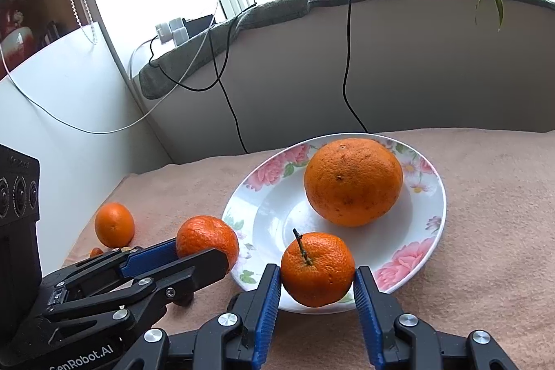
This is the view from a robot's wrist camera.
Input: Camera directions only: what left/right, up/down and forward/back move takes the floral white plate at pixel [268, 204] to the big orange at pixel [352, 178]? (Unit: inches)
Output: 2.6 to the right, 0.6 up, 2.8 back
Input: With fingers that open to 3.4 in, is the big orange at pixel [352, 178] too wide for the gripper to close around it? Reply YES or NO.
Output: NO
